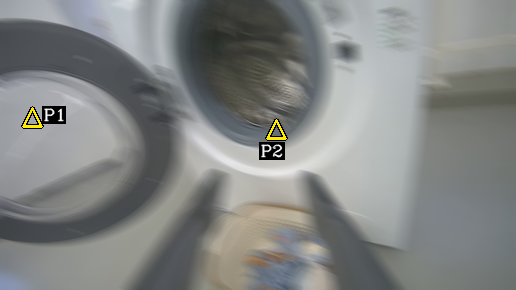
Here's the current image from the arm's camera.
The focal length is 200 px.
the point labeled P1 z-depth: 34 cm.
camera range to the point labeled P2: 44 cm.
